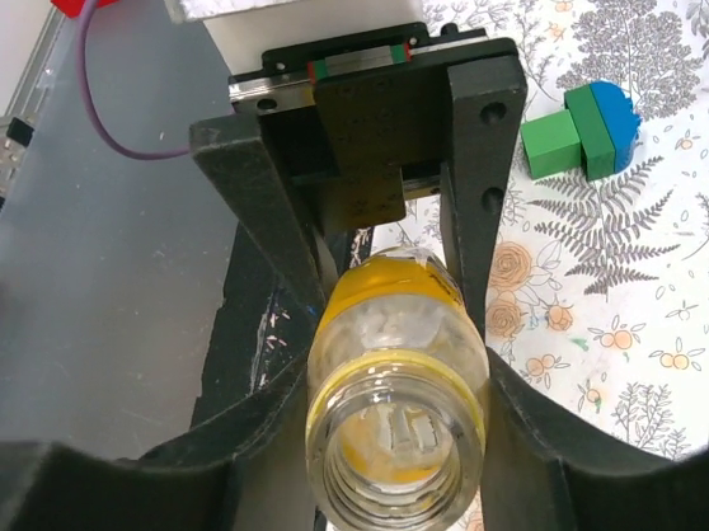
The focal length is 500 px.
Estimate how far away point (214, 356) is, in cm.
43.9
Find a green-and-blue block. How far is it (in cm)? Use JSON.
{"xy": [585, 127], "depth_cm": 36.0}
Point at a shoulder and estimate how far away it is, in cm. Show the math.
Pixel: (397, 365)
Opposite edges: (309, 398), (487, 398)
Span in pixels = 487 − 309 = 178 px
True span ≈ 3.9 cm
Depth = focal length × true span ÷ span in pixels = 500 × 3.9 ÷ 178 = 11.0 cm
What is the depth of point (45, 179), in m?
0.623
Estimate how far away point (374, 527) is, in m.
0.103
